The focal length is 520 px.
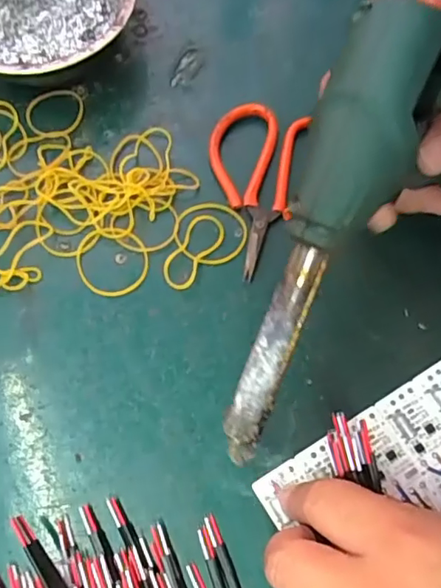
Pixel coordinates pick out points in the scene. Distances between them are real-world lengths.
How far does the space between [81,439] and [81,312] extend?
70mm

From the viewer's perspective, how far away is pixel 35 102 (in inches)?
13.41

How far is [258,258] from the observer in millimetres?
304

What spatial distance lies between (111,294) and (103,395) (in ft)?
0.190

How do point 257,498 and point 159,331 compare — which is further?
point 159,331

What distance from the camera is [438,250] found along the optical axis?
29.6 cm

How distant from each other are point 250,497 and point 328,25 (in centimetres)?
31.8

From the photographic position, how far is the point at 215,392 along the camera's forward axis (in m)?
0.275

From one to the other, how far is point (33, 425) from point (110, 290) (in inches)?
3.28

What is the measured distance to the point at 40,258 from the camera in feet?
0.974

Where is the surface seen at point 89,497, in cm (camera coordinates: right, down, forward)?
(-6.5, 10.0, 24.9)

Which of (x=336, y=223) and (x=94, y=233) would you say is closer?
(x=336, y=223)

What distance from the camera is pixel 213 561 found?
23.8cm

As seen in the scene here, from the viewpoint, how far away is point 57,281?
0.965 ft

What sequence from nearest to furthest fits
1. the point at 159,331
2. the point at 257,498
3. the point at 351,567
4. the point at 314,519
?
the point at 351,567 < the point at 314,519 < the point at 257,498 < the point at 159,331

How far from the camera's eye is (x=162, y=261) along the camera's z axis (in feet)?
0.988

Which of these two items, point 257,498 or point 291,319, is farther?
point 257,498

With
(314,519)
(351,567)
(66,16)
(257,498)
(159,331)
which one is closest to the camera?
(351,567)

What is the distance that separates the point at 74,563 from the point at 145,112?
0.267m

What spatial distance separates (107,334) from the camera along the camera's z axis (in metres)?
0.283

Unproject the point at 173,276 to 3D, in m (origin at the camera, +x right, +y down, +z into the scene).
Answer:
(-0.028, -0.009, 0.297)

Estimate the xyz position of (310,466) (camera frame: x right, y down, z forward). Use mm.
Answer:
(44, 87, 259)

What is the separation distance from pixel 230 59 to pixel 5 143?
0.161 meters
